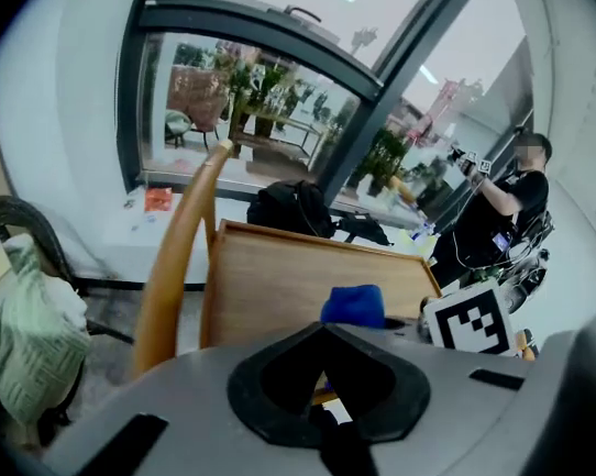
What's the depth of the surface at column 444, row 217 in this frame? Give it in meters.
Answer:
Approx. 1.458 meters
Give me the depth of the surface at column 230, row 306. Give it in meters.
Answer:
Approx. 0.226 meters
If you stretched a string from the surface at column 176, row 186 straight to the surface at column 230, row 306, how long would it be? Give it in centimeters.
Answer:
Approx. 67.5 centimeters
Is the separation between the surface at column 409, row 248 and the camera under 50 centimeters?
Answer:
No
